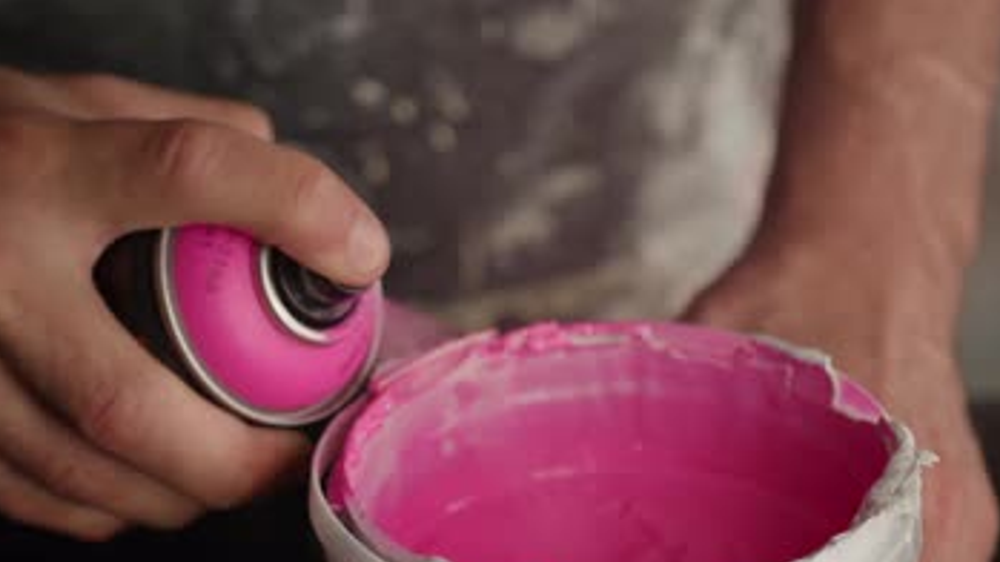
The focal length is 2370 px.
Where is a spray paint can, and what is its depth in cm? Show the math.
Location: (244, 322)
Opposite edges: (101, 259), (368, 374)
Apparent size = √((368 − 101)² + (374 − 259)²) = 291 px
Real size ≈ 7.4 cm
Depth = focal length × real size ÷ apparent size = 2370 × 7.4 ÷ 291 = 60.3 cm
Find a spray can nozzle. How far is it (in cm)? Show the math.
Location: (305, 296)
Opposite edges: (262, 256), (345, 319)
Apparent size = √((345 − 262)² + (319 − 256)²) = 104 px
Real size ≈ 2.7 cm
Depth = focal length × real size ÷ apparent size = 2370 × 2.7 ÷ 104 = 61.5 cm
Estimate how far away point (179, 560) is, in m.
0.753
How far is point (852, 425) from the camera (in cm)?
60.5
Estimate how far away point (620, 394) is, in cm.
62.9
